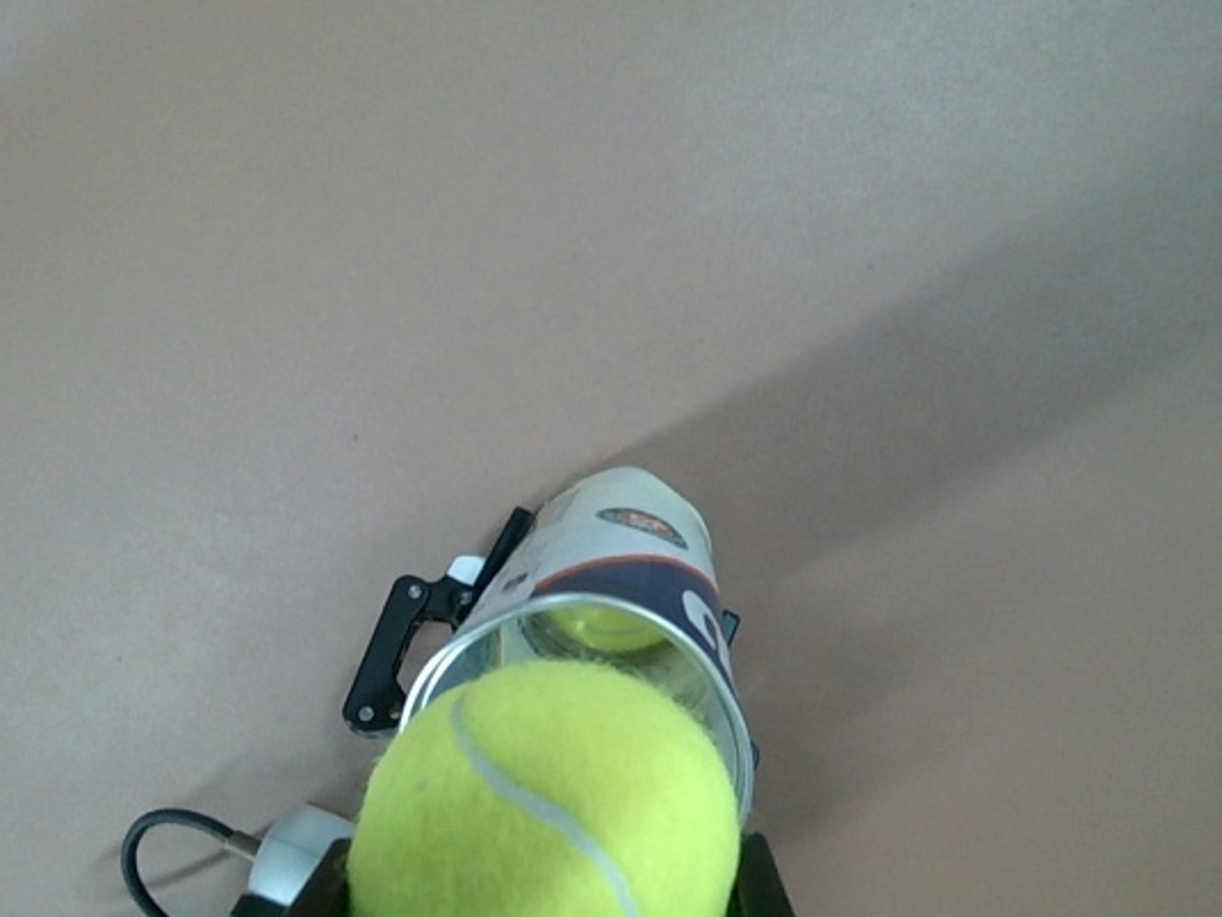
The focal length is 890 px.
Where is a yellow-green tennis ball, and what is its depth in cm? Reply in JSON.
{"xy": [543, 856], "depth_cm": 11.9}
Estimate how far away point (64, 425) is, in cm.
38.6
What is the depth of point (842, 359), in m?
0.361
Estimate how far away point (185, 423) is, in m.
0.382
